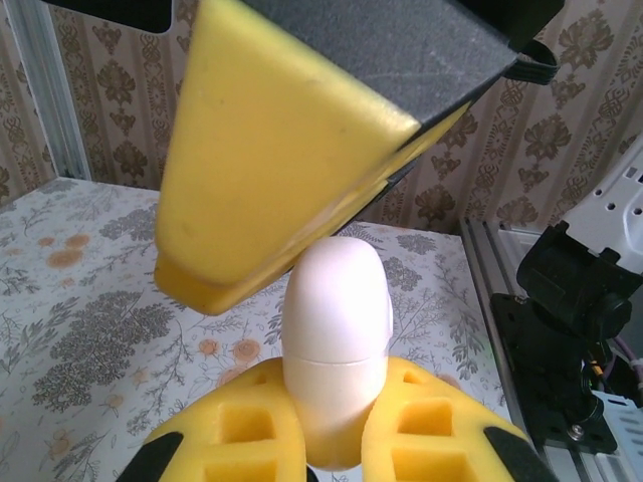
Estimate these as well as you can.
**Question:** Determine whether the point at x=445, y=94 is located at a distance greater than 12 cm from the camera.
**Answer:** No.

**Question:** Which one is closer to the lens, the point at x=598, y=138 or the point at x=480, y=335, in this image?
**Answer:** The point at x=480, y=335.

**Question:** What is the true 3D distance from the point at x=616, y=36 to the point at x=445, y=94?
**Answer:** 64.8 cm.

**Question:** Which object has the greater depth, the point at x=113, y=208 or the point at x=297, y=387?
**Answer:** The point at x=113, y=208.

**Question:** How much is the distance from the point at x=480, y=335 to the point at x=57, y=256?
**Answer:** 53.4 cm.

**Question:** What distance separates the point at x=598, y=138 from the point at x=113, y=208?
**Answer:** 75.7 cm.

